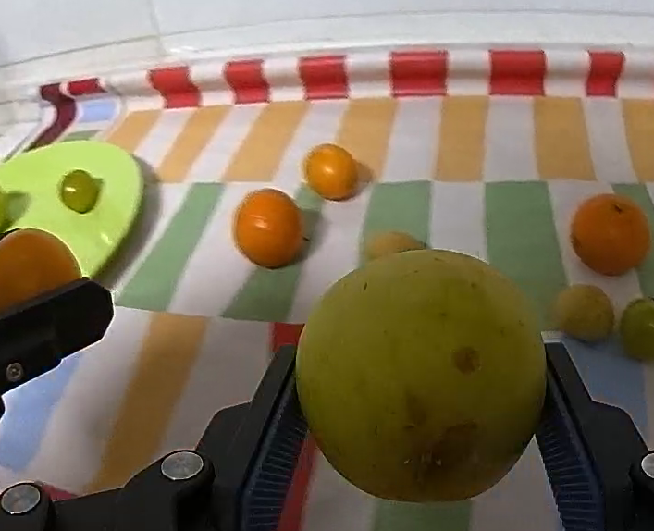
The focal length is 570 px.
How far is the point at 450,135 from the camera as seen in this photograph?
37.3 centimetres

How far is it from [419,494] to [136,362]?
8.43 inches

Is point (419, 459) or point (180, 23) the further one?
point (180, 23)

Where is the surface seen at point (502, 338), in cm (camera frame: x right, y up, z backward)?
(2.8, -1.2, -8.9)

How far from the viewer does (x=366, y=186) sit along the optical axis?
34.8cm

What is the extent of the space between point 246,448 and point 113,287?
0.841ft

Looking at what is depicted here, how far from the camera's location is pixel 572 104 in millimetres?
379

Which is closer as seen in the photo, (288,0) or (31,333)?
(31,333)

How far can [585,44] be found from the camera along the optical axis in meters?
0.364

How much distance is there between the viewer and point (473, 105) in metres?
0.395

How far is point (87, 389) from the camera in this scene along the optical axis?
26.6 cm

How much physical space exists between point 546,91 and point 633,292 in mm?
202

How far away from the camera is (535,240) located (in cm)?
28.9

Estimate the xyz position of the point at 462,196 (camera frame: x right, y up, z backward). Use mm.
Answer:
(79, 40, -326)

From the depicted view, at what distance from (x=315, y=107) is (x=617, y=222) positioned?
257mm

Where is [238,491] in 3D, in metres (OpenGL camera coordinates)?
(-0.014, -0.033, -0.079)

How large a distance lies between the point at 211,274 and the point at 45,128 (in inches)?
12.50

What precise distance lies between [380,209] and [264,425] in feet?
0.808

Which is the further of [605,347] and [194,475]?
[605,347]

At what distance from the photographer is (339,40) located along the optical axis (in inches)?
16.49

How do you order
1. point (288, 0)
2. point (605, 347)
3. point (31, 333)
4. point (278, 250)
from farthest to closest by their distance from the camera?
1. point (288, 0)
2. point (278, 250)
3. point (605, 347)
4. point (31, 333)

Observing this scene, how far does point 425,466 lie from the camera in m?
0.087

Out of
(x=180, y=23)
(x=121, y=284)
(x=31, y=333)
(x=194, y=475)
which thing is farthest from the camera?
(x=180, y=23)
